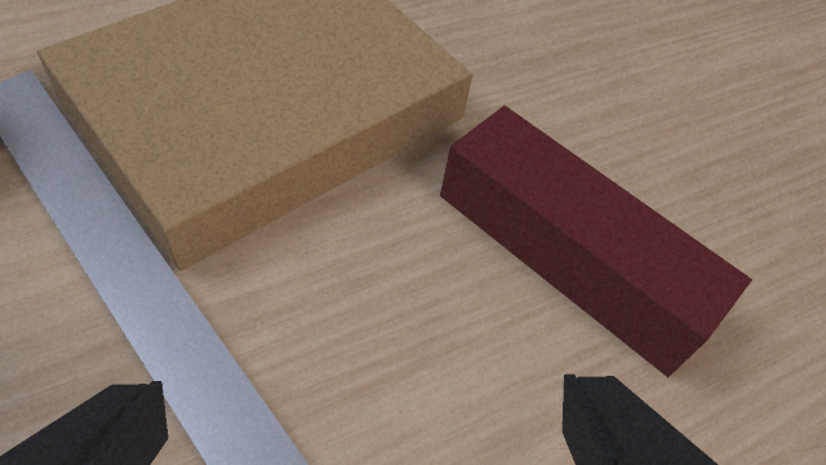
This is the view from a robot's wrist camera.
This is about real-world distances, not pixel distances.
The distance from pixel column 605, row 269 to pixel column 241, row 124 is 17 cm.
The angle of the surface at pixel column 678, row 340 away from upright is 0 deg.
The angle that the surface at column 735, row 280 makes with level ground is 0 deg.
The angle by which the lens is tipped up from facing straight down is 35 deg.
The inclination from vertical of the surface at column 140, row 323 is 90 deg.
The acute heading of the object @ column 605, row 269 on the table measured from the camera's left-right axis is 43 deg.
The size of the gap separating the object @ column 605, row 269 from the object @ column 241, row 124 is 3 cm.
